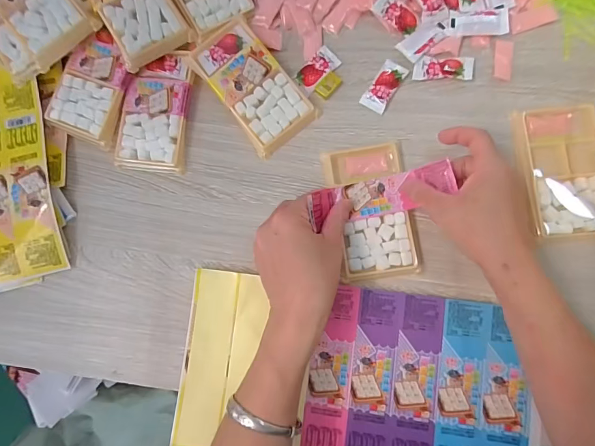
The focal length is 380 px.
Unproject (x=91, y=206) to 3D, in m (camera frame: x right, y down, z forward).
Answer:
(-0.222, -0.017, 0.408)

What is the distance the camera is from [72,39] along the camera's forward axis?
40.0 cm

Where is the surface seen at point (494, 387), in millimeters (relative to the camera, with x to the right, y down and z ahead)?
(181, 151, 350)

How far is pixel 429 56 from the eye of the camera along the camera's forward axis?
39.9 cm

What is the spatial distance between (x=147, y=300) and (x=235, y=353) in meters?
0.11

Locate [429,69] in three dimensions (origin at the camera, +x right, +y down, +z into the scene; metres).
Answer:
(0.138, -0.160, 0.398)

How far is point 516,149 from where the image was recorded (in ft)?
1.23

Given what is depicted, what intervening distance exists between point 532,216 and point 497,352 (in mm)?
133

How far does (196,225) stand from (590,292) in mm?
386

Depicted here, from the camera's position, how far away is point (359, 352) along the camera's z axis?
0.36 meters

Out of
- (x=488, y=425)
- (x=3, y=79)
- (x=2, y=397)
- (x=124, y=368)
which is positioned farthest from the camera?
(x=2, y=397)

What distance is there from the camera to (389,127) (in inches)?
15.53

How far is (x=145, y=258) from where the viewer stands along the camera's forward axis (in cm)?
39.7

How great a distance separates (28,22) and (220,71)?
20.6 cm

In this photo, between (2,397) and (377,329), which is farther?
(2,397)

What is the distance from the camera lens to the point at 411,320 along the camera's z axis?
362mm

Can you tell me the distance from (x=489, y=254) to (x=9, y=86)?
0.52 meters

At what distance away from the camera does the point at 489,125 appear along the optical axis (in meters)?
0.38

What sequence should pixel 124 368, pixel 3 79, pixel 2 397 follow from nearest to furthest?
pixel 124 368 → pixel 3 79 → pixel 2 397

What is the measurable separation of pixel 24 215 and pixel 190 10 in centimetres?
27.8

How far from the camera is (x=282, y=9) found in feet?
1.38

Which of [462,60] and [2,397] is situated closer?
[462,60]
